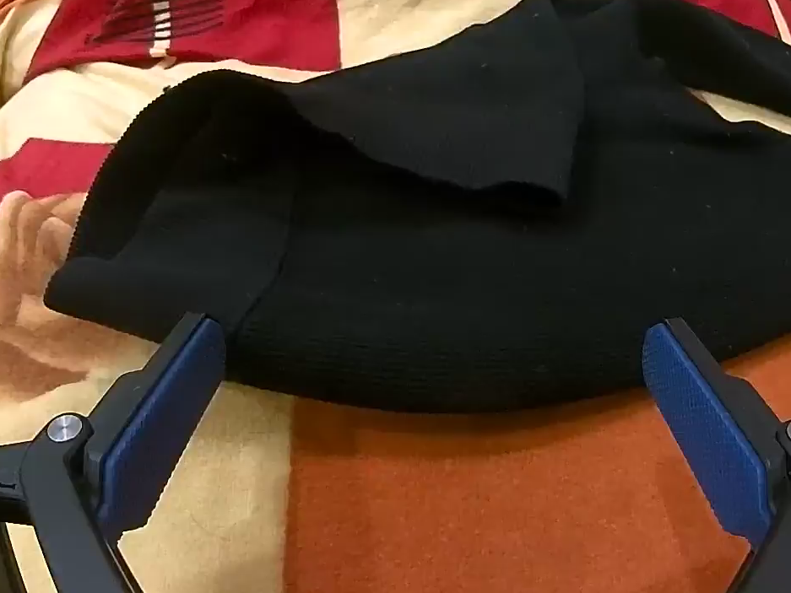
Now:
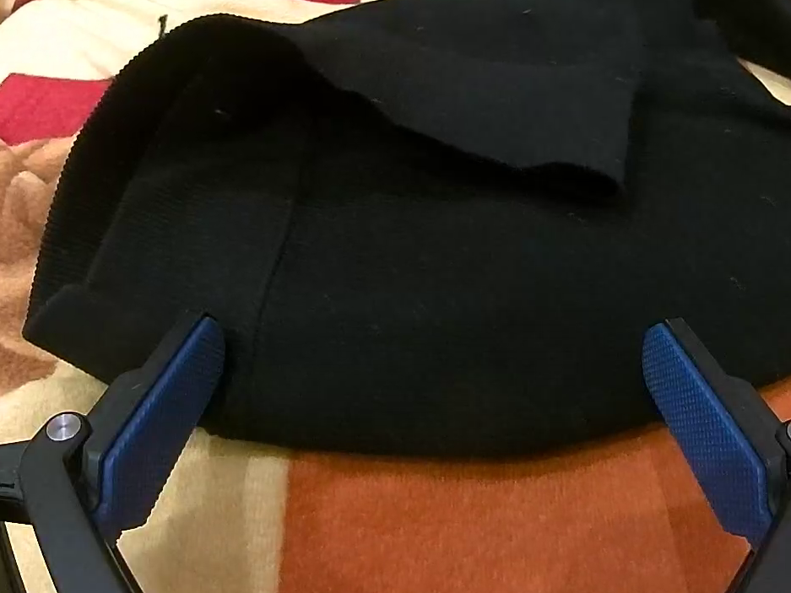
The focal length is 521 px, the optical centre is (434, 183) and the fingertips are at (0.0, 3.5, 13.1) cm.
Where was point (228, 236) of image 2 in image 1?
[230, 260]
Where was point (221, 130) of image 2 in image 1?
[224, 175]
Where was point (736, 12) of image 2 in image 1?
[684, 47]
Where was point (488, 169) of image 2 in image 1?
[449, 191]
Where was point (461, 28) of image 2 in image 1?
[427, 82]
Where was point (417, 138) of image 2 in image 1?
[388, 169]
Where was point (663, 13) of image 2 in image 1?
[609, 55]
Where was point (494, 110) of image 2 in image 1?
[451, 146]
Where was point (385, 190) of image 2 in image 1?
[363, 217]
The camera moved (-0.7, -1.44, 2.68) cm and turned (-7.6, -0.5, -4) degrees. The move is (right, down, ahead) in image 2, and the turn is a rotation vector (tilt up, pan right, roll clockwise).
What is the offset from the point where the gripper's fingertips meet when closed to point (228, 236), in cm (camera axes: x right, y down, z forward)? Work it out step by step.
Match in image 1: (230, 260)
Lens distortion: small
Corrected for the turn = (230, 260) rotated by (7.6, 0.5, 4) degrees = (235, 176)
Parallax in y = 176 - 236 = -60 px
Pixels from centre = 176 - 183 = -7 px
Depth = (focal length * move down - pixels from centre * move ahead) / parallax = (521 * (-1.44) - (-7) * 2.68) / (-60) = (-750.24 - (-18.76)) / (-60) = -731.48 / (-60) = 12.2 cm
Right of the camera ~ -5.1 cm
Down from the camera ~ 1.3 cm
Offset = (right, down, depth) - fingertips = (-5.1, 1.3, 12.2) - (0.0, 3.5, 13.1) = (-5.1, -2.2, -0.9) cm
Between the fingers? no
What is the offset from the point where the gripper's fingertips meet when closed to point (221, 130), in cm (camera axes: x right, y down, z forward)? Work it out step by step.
Match in image 1: (224, 175)
Lens distortion: too large to triangulate
Depth ~ 14.2 cm
Right of the camera ~ -6.2 cm
Down from the camera ~ -1.5 cm
Offset = (right, down, depth) - fingertips = (-6.2, -1.5, 14.2) - (0.0, 3.5, 13.1) = (-6.2, -5.0, 1.1) cm
Between the fingers? no
